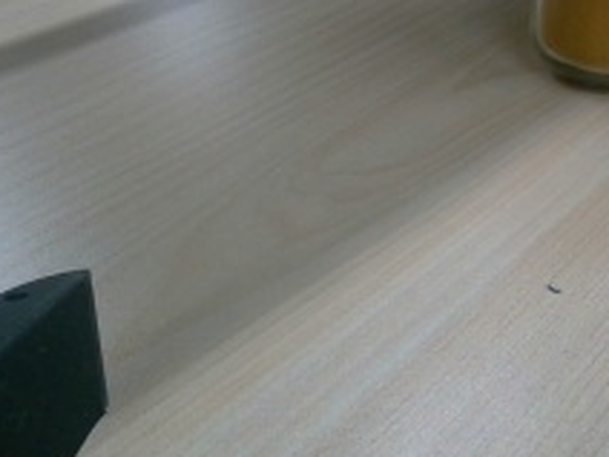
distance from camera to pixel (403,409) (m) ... 0.139
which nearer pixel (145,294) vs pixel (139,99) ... pixel (145,294)
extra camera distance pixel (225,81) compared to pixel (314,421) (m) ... 0.125
